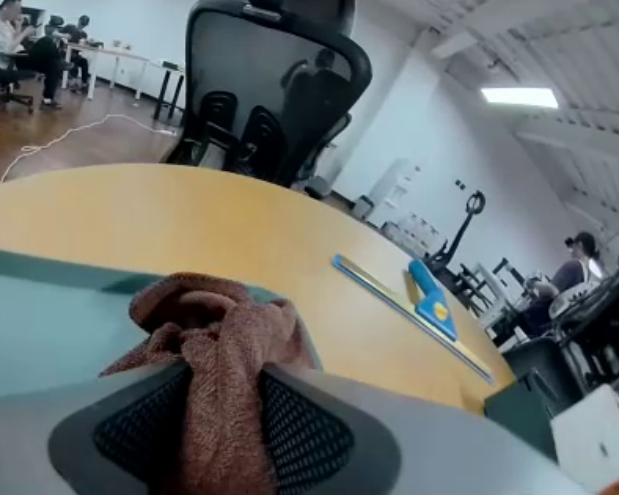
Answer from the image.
* **camera depth of pixel 222,377 (cm):** 9
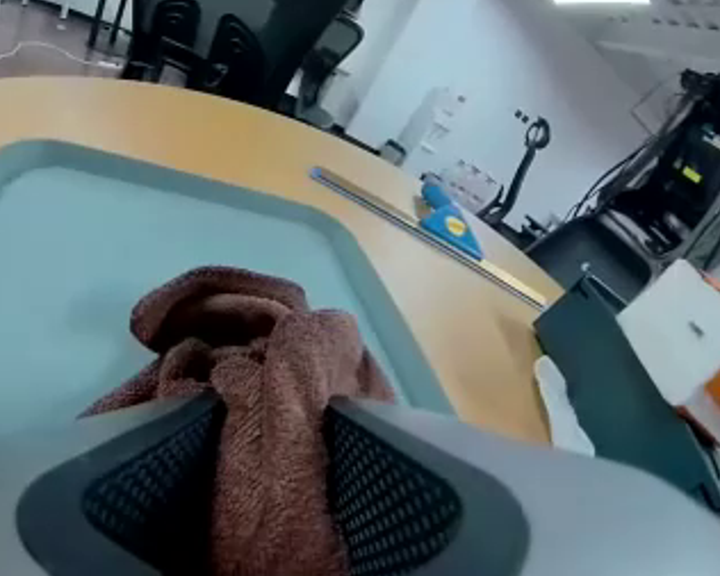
* **camera depth of pixel 509,169 (cm):** 419
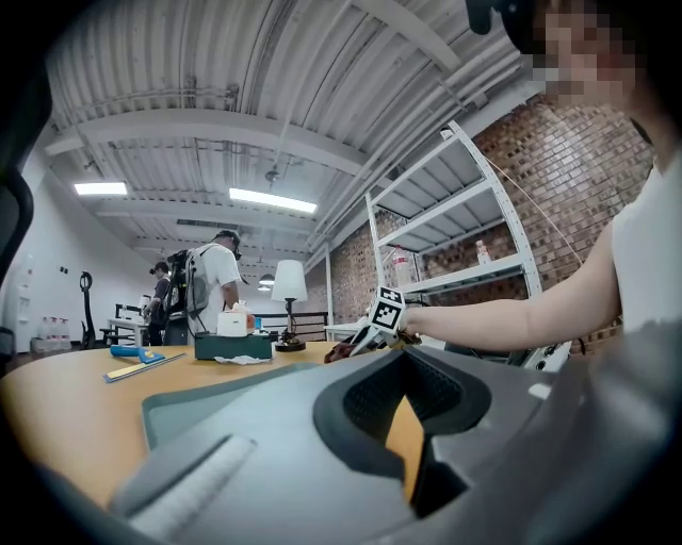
* **camera depth of pixel 444,193 (cm):** 133
